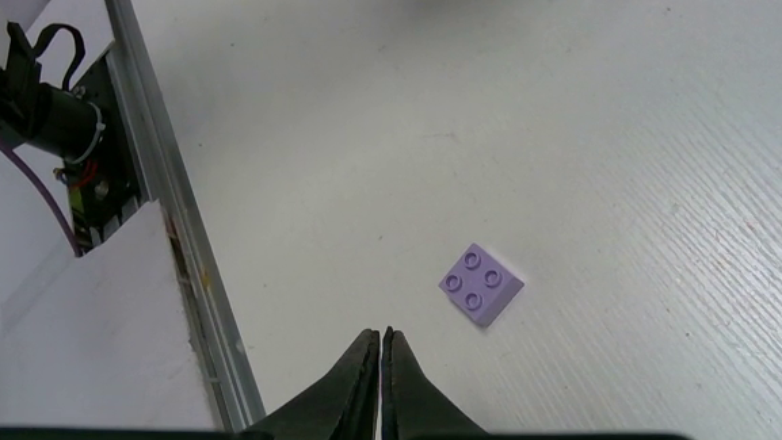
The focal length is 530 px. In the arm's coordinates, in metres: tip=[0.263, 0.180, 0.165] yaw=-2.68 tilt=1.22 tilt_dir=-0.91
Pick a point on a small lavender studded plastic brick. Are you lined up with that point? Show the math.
Small lavender studded plastic brick: at (480, 286)
Going straight down, the gripper lands at: (530, 388)
Gap right in the image ≈ -0.019 m
Gap up in the image ≈ 0.053 m
Image right, in the arm's axes = (cos(yaw), sin(yaw)) = (cos(-2.68), sin(-2.68)) = (-0.895, -0.445)
Image up, in the arm's axes = (-sin(yaw), cos(yaw)) = (0.445, -0.895)
Move = gap right × image right + gap up × image up = -0.019 × (-0.895, -0.445) + 0.053 × (0.445, -0.895) = (0.041, -0.039) m
New position = tip + move = (0.263, 0.180) + (0.041, -0.039) = (0.304, 0.141) m
Distance to move = √(0.041² + (-0.039)²) = 0.057 m
Lined up (within 0.02 m)? 0.057 ≥ 0.02, so no
